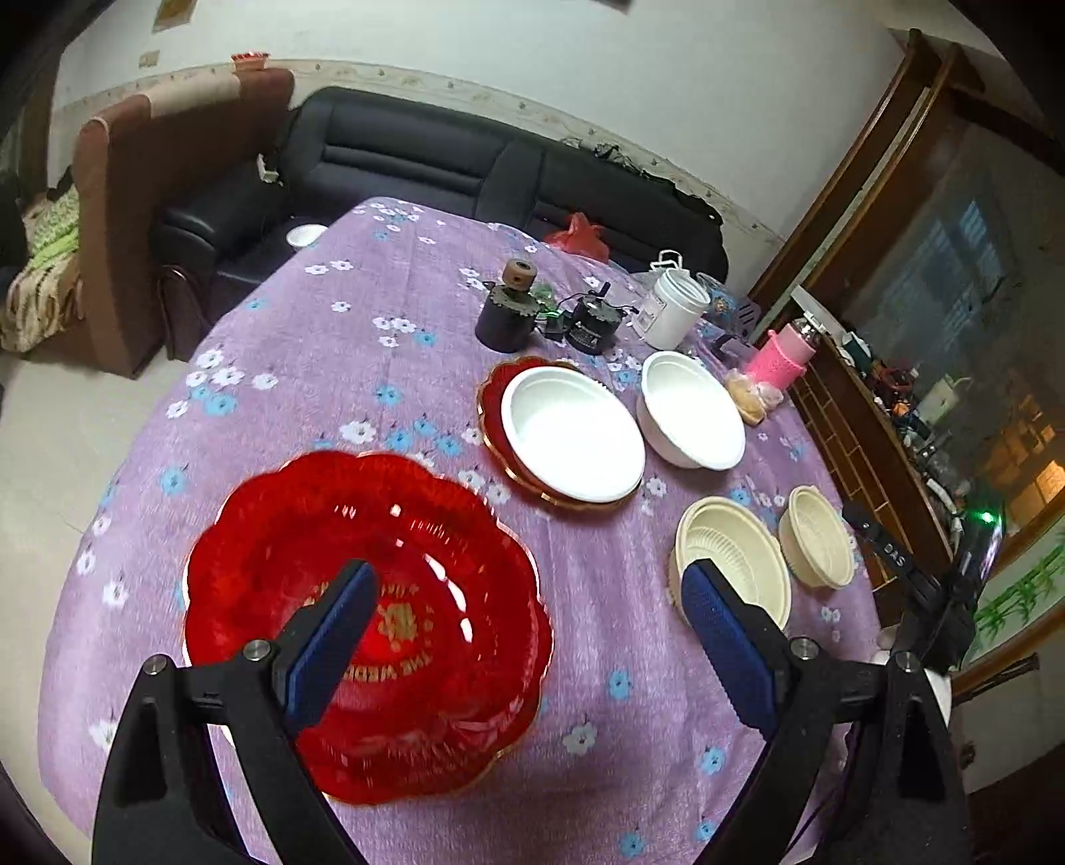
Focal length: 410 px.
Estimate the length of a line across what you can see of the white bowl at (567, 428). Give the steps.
Actual span ≈ 13.2 cm
Edge pixels: (515, 377), (630, 492)
Span in the image = √((630 − 515)² + (492 − 377)²) = 163 px
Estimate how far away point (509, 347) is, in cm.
43.2
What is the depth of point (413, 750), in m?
0.168
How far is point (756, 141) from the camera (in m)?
1.213
